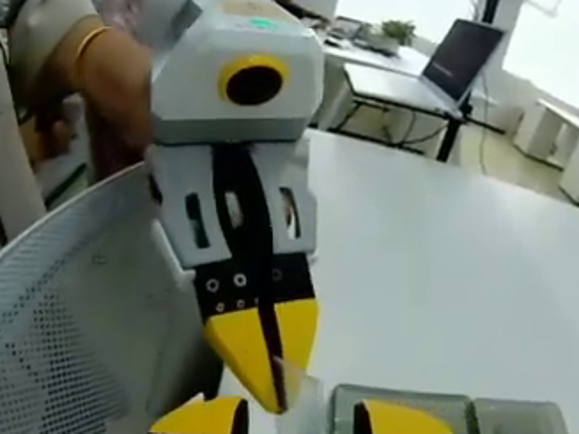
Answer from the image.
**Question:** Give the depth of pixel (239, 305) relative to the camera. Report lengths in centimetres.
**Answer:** 15.0 centimetres

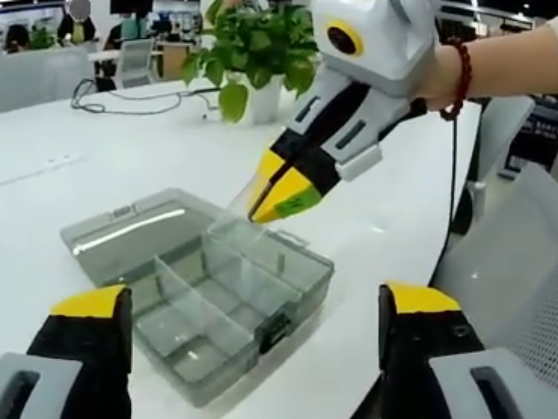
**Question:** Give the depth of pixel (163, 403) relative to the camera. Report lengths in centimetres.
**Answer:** 18.8 centimetres

